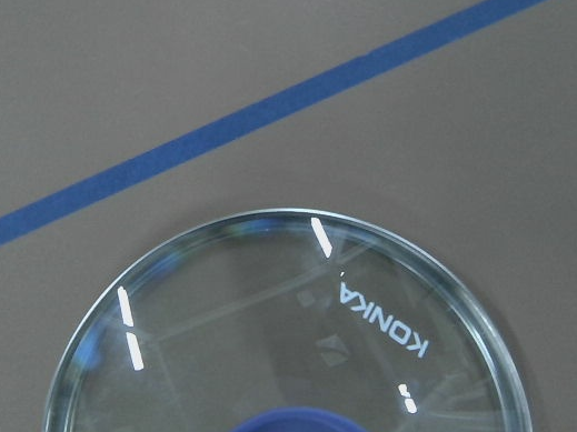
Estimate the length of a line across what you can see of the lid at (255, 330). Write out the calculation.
True size: about 15.9 cm
Opposite edges: (77, 330), (495, 330)
Size in pixels = 495 - 77 = 418 px
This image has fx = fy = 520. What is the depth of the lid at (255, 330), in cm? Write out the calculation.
Depth = focal length * true size / size in pixels = 520 * 15.9 / 418 = 19.8 cm
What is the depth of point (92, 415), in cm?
19.3
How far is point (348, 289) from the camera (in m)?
0.198
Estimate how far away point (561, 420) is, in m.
0.196
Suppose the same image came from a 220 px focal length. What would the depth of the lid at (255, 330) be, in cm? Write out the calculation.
Depth = focal length * true size / size in pixels = 220 * 15.9 / 418 = 8.4 cm
